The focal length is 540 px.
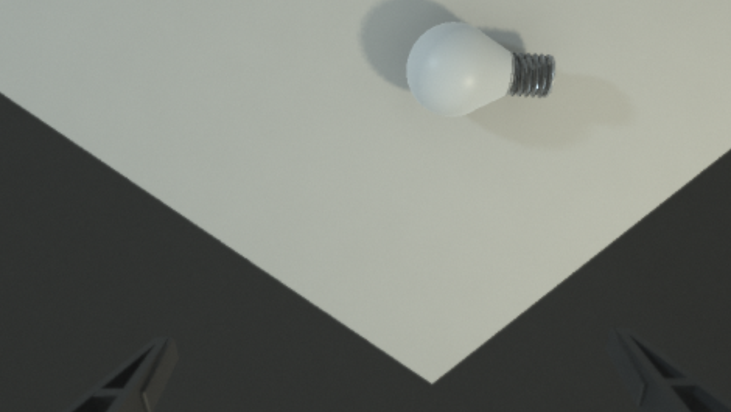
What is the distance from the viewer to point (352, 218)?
40.1 centimetres

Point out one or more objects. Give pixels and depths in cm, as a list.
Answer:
- bulb [472,70]: 29.6 cm

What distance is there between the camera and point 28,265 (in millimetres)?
1312

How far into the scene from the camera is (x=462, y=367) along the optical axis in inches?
55.89

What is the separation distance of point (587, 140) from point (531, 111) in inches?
1.80

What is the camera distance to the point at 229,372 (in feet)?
4.77

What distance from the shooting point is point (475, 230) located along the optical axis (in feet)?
1.32

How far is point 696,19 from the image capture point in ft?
1.08

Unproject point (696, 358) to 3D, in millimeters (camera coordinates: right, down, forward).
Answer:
(857, 395, 1380)

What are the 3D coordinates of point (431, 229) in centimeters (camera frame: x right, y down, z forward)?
(5.0, 1.7, 40.3)

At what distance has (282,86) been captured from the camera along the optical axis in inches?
14.05

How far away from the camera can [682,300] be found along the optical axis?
4.258ft
